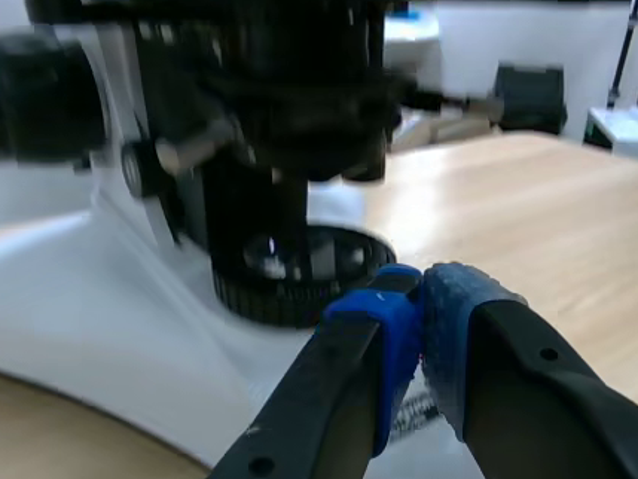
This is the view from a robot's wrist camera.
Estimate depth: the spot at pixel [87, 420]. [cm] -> The depth is 25.7 centimetres.
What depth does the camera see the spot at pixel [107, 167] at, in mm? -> About 273 millimetres from the camera.
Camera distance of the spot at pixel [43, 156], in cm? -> Roughly 25.1 centimetres from the viewpoint.
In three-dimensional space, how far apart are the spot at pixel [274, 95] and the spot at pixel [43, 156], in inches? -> I'd say 5.2 inches.
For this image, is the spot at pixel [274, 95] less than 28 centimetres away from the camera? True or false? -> true
